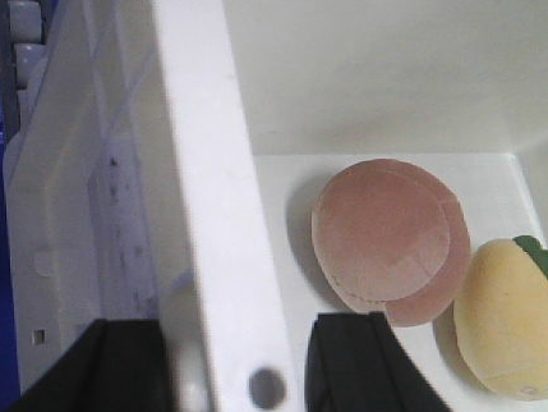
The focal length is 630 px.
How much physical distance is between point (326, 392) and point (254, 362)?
11 mm

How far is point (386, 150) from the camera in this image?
0.421m

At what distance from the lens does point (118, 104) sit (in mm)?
139

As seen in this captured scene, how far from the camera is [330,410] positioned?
83 millimetres

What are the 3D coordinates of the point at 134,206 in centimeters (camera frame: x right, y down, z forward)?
(-2.9, 0.0, 12.9)

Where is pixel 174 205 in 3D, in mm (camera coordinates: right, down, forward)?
(-16, 0, 103)

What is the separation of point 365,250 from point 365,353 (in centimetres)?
24.4

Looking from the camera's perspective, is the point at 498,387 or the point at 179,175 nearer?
the point at 179,175

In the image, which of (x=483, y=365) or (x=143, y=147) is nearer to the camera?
(x=143, y=147)

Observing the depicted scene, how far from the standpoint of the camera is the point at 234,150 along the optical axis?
0.103 metres

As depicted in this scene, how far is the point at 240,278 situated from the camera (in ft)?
0.309

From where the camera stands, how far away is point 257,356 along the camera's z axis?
0.090m

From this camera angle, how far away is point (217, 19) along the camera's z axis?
0.111m

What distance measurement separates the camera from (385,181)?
0.353 meters

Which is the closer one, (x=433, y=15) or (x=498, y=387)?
(x=433, y=15)

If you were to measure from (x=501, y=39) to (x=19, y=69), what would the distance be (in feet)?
0.922

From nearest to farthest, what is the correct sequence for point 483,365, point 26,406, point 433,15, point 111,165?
point 26,406 < point 111,165 < point 433,15 < point 483,365

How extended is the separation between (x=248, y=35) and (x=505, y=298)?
0.206 m

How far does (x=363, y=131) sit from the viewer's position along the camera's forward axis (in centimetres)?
37.8

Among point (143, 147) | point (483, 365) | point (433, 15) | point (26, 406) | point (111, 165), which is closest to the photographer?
point (26, 406)

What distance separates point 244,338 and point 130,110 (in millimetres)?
49

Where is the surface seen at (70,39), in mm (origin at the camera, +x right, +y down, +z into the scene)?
(-60, -50, 184)
